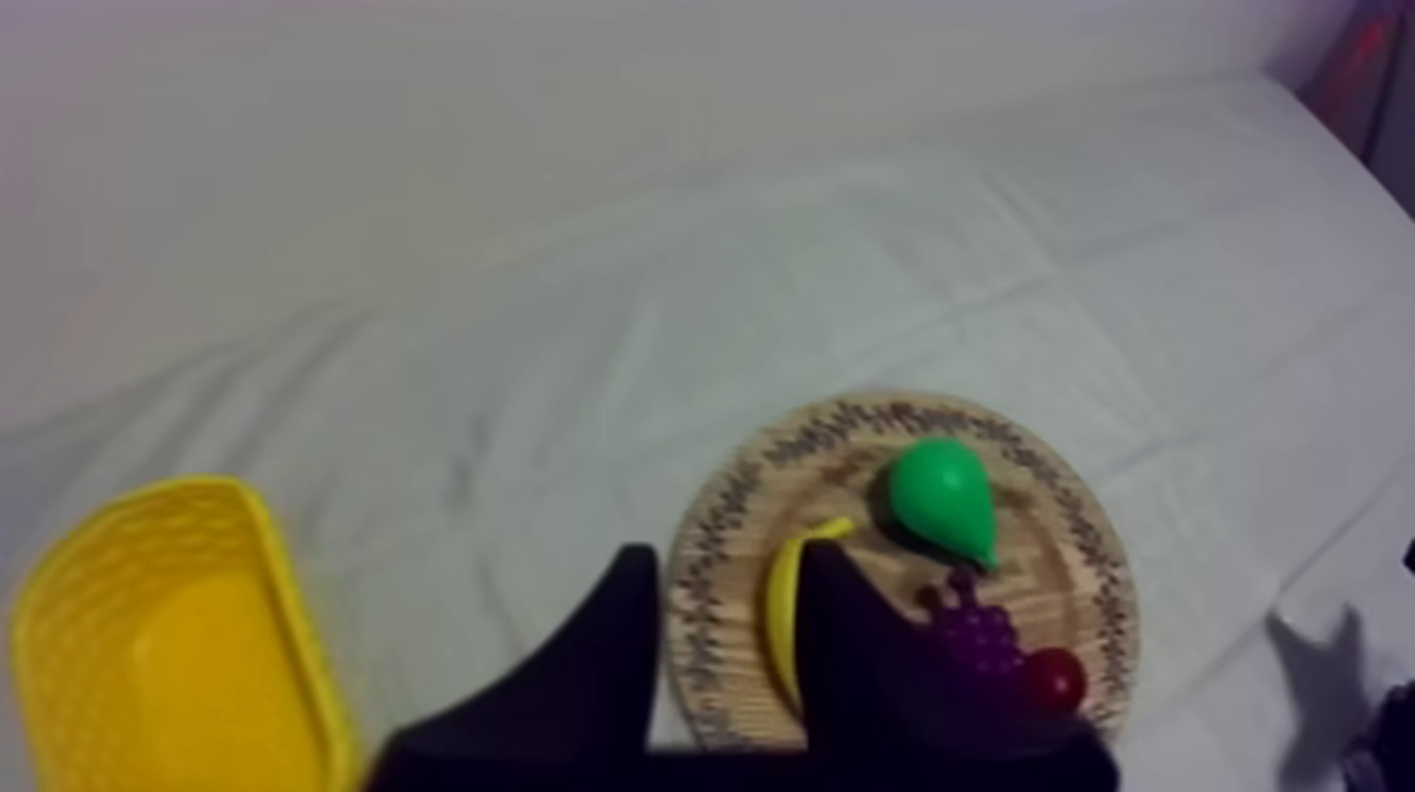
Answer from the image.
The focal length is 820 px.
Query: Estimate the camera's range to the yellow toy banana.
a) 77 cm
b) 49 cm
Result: b) 49 cm
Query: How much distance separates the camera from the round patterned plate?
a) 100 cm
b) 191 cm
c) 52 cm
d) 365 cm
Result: c) 52 cm
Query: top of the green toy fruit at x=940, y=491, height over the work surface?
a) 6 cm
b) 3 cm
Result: a) 6 cm
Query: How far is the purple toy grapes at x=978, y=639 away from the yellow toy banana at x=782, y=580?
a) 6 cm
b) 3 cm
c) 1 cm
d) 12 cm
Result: d) 12 cm
